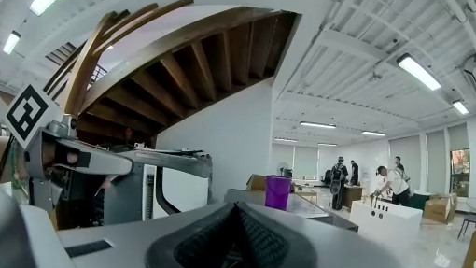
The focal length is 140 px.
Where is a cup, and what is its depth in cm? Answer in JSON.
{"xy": [277, 190], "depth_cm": 78.5}
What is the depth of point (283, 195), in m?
0.782
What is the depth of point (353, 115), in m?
3.474
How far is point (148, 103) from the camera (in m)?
1.498
